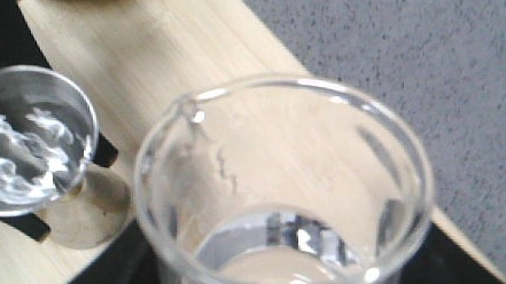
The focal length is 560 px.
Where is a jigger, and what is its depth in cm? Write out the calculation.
Location: (17, 144)
Opposite edges: (14, 215), (69, 79)
Apparent size = √((69 - 14)² + (215 - 79)²) = 147 px
Actual size ≈ 4.4 cm
Distance from the camera = focal length × actual size / apparent size = 560 × 4.4 / 147 = 16.8 cm
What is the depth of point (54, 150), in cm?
17.8
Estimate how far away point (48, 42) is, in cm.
30.1
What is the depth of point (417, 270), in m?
0.09
